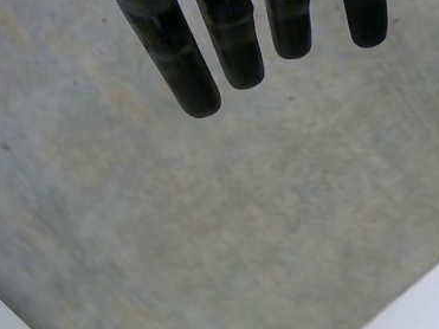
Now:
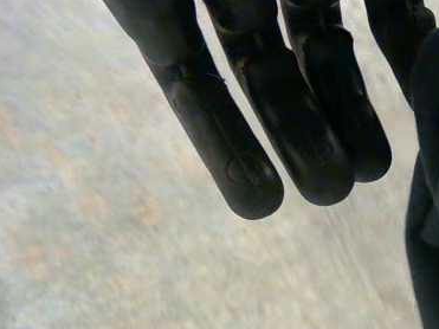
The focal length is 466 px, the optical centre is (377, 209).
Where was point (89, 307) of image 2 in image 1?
[148, 205]
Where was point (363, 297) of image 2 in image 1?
[437, 157]
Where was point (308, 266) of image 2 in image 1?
[370, 130]
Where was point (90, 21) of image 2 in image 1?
out of view
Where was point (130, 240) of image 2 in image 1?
[173, 128]
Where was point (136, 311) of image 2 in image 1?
[197, 204]
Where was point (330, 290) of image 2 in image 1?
[399, 154]
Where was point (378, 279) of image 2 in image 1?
out of view
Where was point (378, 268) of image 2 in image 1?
out of view
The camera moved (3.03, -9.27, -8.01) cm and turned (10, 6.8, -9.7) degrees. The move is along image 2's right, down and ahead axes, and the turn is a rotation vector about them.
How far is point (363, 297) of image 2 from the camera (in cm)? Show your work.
Same point in image 1: (437, 157)
Lens distortion: small
With the camera's turn undone = (437, 157) rotated by (-10, -6.8, 9.7) degrees = (382, 244)
Shift in y = 244 - 297 = -53 px
Pixels from centre = 244 - 209 = 35 px
Depth = (focal length * move down - pixels from centre * move ahead) / shift = (466 * (-9.27) - 35 * (-8.01)) / (-53) = (-4319.82 - (-280.35)) / (-53) = -4039.47 / (-53) = 76.2 cm
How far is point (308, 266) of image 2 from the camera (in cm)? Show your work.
Same point in image 1: (370, 130)
Lens distortion: small
With the camera's turn undone = (370, 130) rotated by (-10, -6.8, 9.7) degrees = (321, 207)
Shift in y = 207 - 266 = -59 px
Pixels from centre = 207 - 209 = -2 px
Depth = (focal length * move down - pixels from centre * move ahead) / shift = (466 * (-9.27) - (-2) * (-8.01)) / (-59) = (-4319.82 - 16.02) / (-59) = -4335.84 / (-59) = 73.5 cm
